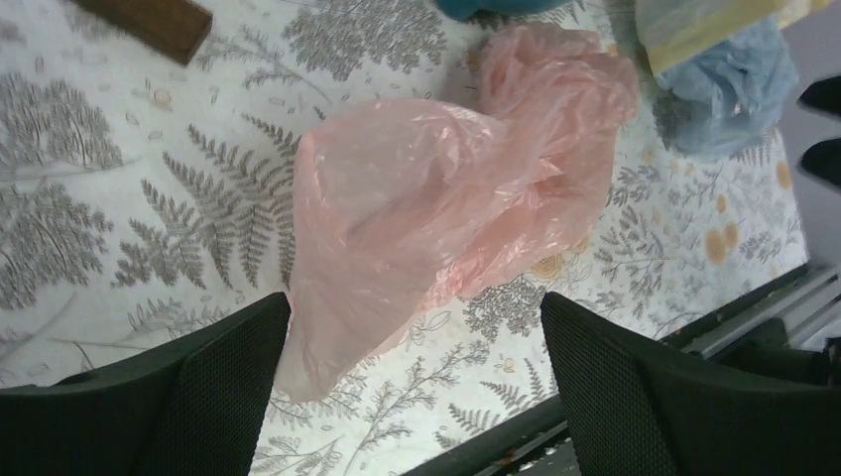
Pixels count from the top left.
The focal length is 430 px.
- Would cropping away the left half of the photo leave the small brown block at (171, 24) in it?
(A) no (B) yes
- (A)
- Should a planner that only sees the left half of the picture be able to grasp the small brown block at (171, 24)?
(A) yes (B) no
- (A)
